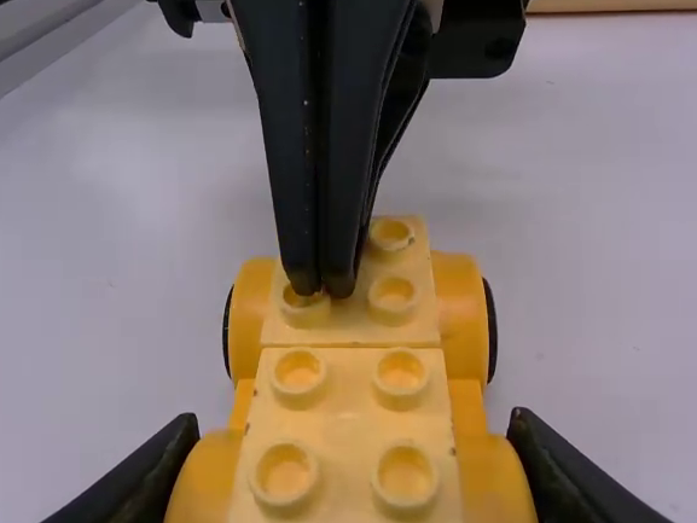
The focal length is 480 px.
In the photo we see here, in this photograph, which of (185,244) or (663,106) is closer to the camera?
(185,244)

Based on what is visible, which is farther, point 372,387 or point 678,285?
point 678,285

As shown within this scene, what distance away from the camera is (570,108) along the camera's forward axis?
0.231 metres

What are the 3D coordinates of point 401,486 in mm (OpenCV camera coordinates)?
(7, 30, 63)

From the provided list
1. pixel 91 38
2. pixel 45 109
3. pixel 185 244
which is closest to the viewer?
pixel 185 244

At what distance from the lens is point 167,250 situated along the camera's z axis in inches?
6.61

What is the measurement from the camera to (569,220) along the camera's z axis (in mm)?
167

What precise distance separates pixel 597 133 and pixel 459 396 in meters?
0.172

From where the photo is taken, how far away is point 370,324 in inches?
3.24

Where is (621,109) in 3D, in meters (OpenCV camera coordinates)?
(0.132, -0.074, 0.227)

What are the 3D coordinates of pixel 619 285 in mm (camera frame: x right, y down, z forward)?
(82, 7, 143)

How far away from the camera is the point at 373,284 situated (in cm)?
8.6

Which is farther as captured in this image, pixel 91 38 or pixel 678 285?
pixel 91 38

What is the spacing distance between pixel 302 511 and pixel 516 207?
0.468ft

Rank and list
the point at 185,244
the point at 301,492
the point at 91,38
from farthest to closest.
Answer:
the point at 91,38, the point at 185,244, the point at 301,492

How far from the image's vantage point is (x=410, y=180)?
19.2cm

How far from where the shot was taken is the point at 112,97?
0.274 metres

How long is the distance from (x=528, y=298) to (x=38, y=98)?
294 mm

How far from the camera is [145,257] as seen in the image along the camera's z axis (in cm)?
16.6

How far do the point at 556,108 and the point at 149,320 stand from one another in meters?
0.208

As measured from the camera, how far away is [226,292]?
15.1 cm

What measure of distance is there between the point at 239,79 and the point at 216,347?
0.200 meters

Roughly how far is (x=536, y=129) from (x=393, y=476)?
195 millimetres
